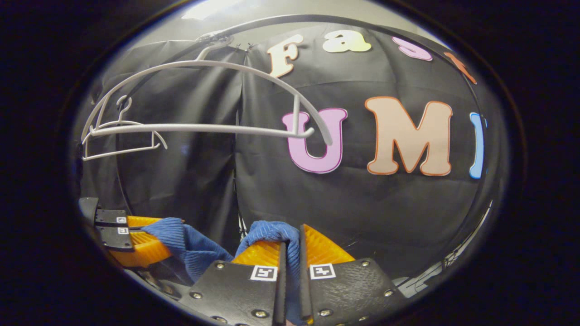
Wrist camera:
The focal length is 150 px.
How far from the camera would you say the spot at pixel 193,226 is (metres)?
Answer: 0.562
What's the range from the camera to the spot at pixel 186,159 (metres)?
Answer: 0.543
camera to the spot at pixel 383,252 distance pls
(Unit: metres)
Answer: 0.435
